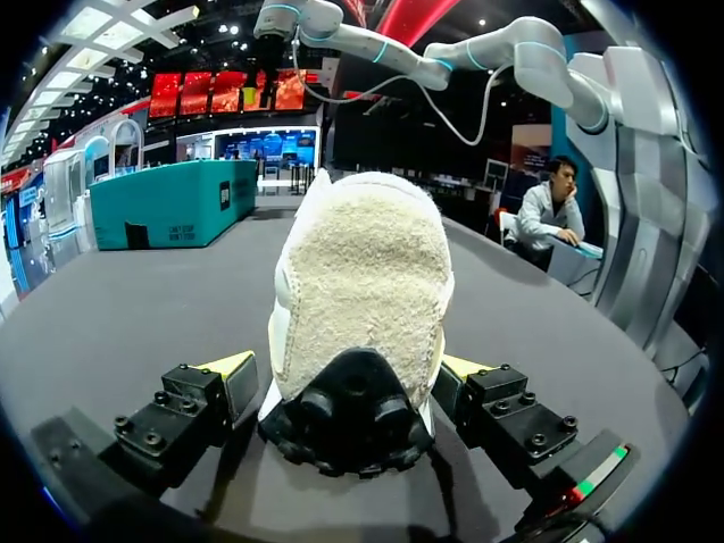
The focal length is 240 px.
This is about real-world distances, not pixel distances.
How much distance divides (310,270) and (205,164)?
35.2 centimetres

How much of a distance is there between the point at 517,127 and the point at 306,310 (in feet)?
16.967

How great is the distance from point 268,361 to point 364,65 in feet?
8.280

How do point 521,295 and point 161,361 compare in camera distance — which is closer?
point 161,361

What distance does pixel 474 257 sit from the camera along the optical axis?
39.7 centimetres

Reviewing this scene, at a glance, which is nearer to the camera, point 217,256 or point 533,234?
point 217,256

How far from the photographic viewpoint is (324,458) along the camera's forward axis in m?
0.077

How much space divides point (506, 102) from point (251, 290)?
16.962 feet

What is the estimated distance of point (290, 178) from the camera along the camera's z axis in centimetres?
541.3

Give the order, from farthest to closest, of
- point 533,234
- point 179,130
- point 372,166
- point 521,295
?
point 179,130 → point 372,166 → point 533,234 → point 521,295

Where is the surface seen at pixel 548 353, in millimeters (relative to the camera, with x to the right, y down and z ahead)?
(177, 77, 166)

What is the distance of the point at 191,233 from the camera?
31.0 cm

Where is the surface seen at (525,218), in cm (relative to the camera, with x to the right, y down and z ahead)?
(102.9, -32.9, 122.9)

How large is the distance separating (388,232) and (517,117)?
5.174m

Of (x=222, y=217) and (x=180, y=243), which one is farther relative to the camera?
(x=222, y=217)

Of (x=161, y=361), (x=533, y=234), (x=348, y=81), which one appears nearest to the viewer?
(x=161, y=361)

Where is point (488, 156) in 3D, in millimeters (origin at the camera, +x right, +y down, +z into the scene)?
(1755, -1588, 2720)

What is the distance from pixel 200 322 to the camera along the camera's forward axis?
0.172 m

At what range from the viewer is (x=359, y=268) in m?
0.069

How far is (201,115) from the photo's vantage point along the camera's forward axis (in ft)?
11.983

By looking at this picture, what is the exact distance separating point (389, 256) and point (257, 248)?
32.3cm

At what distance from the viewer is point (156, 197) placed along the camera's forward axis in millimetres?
268

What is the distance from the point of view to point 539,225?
1.107 meters
